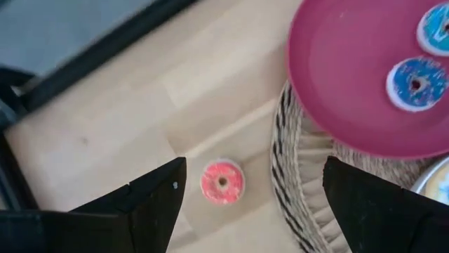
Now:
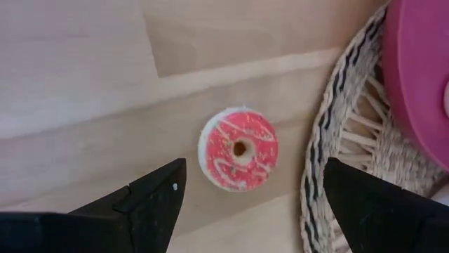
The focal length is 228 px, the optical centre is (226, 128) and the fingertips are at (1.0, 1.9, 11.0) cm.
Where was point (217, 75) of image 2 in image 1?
[203, 145]
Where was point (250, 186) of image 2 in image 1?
[230, 202]
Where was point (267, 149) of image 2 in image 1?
[235, 180]
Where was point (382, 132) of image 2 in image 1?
[335, 141]
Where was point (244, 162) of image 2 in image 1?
[225, 189]
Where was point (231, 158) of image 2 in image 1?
[215, 188]
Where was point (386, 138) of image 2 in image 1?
[342, 143]
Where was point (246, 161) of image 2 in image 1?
[226, 188]
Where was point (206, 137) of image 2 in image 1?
[203, 180]
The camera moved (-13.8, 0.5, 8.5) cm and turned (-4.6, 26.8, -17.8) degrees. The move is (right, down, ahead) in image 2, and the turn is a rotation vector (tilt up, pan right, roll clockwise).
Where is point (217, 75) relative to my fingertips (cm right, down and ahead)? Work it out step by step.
Same point in image 1: (203, 145)
Lens distortion: small
Corrected for the turn = (203, 145) rotated by (4.6, -26.8, 17.8) degrees = (80, 100)
Shift in x = 80 - 217 = -137 px
Pixels from centre = 80 - 226 = -146 px
Depth = (focal length · move right - pixels from centre · move ahead) / shift = (228 · (-13.8) - (-146) · 8.5) / (-137) = (-3146.4 - (-1241)) / (-137) = -1905.4 / (-137) = 13.9 cm
Right of the camera = (x - centre x) · depth / focal length = (217 - 226) · 13.9 / 228 = -0.5 cm
Down from the camera = (y - centre y) · depth / focal length = (75 - 128) · 13.9 / 228 = -3.2 cm
From the fingertips = (right, down, depth) - fingertips = (-0.5, -3.2, 13.9) - (1.0, 1.9, 11.0) = (-1.5, -5.1, 2.9) cm
Is that point where the fingertips would close? no
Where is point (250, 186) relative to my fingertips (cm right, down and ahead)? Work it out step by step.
Same point in image 1: (230, 202)
Lens distortion: small
Corrected for the turn = (230, 202) rotated by (4.6, -26.8, 17.8) degrees = (95, 170)
Shift in x = 95 - 250 = -155 px
Pixels from centre = 95 - 226 = -131 px
Depth = (focal length · move right - pixels from centre · move ahead) / shift = (228 · (-13.8) - (-131) · 8.5) / (-155) = (-3146.4 - (-1113.5)) / (-155) = -2032.9 / (-155) = 13.1 cm
Right of the camera = (x - centre x) · depth / focal length = (250 - 226) · 13.1 / 228 = 1.4 cm
Down from the camera = (y - centre y) · depth / focal length = (186 - 128) · 13.1 / 228 = 3.3 cm
From the fingertips = (right, down, depth) - fingertips = (1.4, 3.3, 13.1) - (1.0, 1.9, 11.0) = (0.4, 1.4, 2.1) cm
Is that point where the fingertips would close? no
